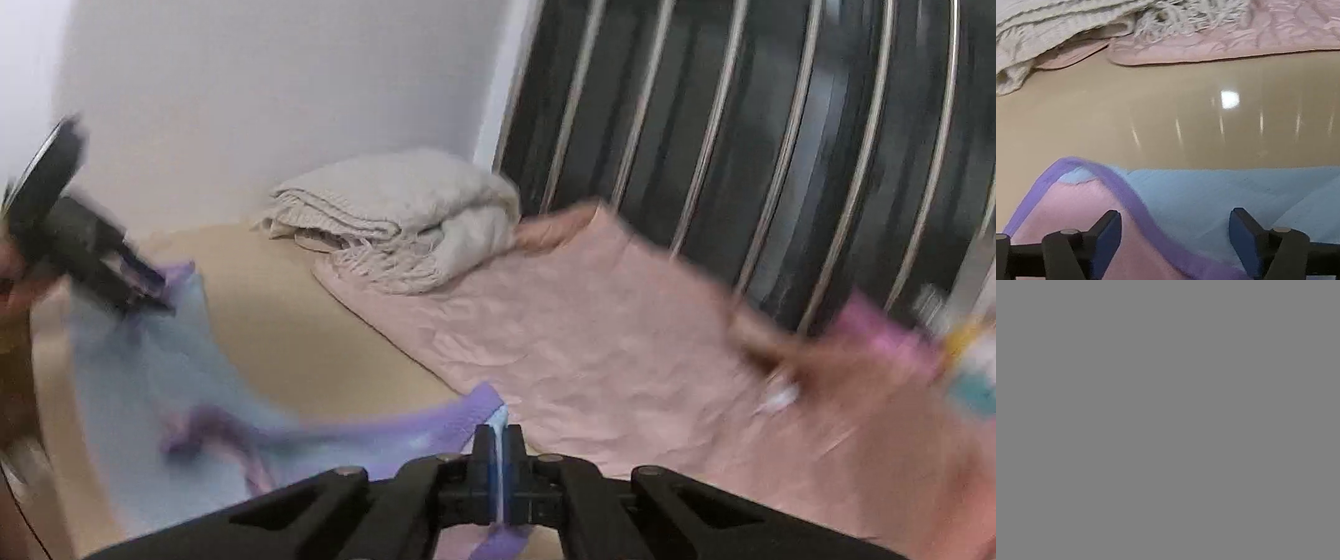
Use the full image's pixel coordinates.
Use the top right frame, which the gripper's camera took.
**Question:** Which sits further from the lens, the pink quilted cover at pixel (1330, 4) or the spot at (1339, 77)? Answer in a sentence.
**Answer:** The pink quilted cover at pixel (1330, 4) is further away.

**Question:** How much farther from the camera is the spot at (1150, 59) than the beige bench at pixel (1176, 119)? Tell me briefly.
**Answer:** 6.4 cm more distance.

**Question:** What's the camera depth reading for the spot at (1330, 33)? Answer in a sentence.
**Answer:** I'd estimate 29.6 cm.

**Question:** how far away is the spot at (1264, 241) from the camera in this shot
Tell me briefly.
**Answer:** Roughly 10.0 cm from the viewpoint.

**Question:** How much distance separates the camera from the spot at (1308, 45)? Tell me briefly.
**Answer:** 28.6 cm, roughly.

